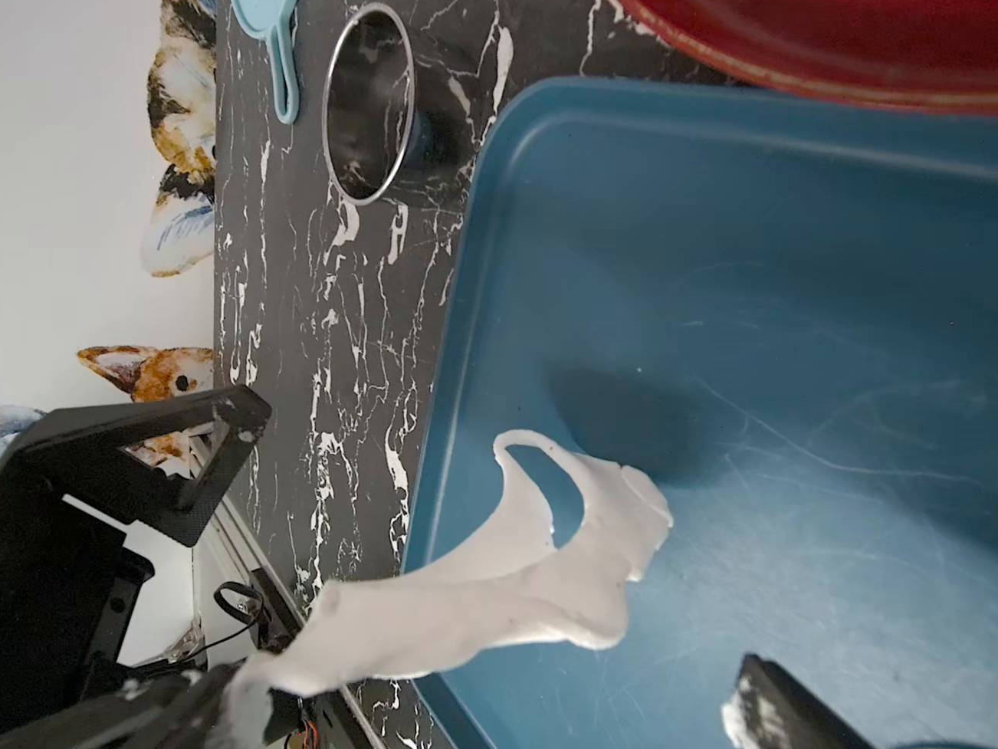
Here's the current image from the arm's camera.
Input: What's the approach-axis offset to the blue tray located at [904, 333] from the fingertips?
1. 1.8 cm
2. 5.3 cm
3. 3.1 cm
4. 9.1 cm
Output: 2
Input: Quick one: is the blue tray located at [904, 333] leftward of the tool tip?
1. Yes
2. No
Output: 2
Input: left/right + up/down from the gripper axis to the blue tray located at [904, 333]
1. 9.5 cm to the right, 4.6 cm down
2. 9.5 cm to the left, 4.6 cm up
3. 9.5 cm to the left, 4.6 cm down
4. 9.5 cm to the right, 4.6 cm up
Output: 4
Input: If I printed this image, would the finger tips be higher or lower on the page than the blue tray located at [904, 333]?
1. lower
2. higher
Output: 1
